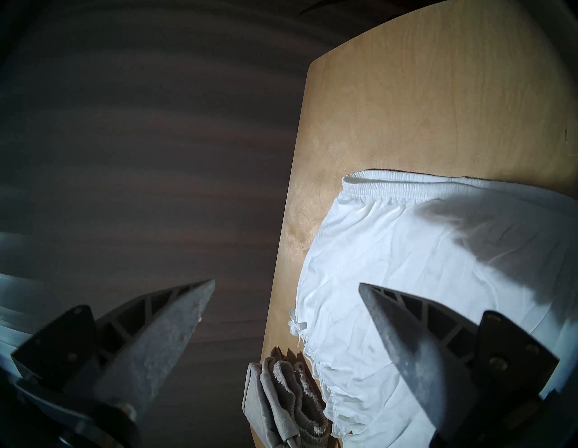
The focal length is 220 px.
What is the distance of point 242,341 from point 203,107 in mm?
1243

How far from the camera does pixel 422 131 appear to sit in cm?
18.1

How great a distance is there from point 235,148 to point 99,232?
65.5 cm

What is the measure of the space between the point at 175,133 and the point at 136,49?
33.7cm

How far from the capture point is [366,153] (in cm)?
24.9

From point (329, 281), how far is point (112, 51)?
39.56 inches

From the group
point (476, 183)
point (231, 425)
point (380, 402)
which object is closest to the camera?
point (476, 183)

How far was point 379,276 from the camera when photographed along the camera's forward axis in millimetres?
217

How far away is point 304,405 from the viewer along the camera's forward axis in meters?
0.32

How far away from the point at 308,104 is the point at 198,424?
2.26 m

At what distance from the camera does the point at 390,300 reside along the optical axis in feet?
0.29

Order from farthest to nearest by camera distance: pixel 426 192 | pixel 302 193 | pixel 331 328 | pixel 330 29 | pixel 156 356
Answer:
1. pixel 330 29
2. pixel 302 193
3. pixel 331 328
4. pixel 426 192
5. pixel 156 356

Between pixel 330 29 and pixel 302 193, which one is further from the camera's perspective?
pixel 330 29

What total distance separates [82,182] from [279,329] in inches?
35.14

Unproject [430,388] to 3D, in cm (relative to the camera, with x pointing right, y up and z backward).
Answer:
(4.5, -5.1, -5.7)

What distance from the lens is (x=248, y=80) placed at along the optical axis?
79.2 cm

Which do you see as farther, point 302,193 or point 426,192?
point 302,193

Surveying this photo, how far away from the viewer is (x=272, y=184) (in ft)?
3.23

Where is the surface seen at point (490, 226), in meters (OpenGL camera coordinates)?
(0.131, -0.002, -0.122)

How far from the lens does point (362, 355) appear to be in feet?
0.75

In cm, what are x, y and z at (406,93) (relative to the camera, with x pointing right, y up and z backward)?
(11.8, 12.6, -19.4)

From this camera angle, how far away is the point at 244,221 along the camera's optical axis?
1.01m
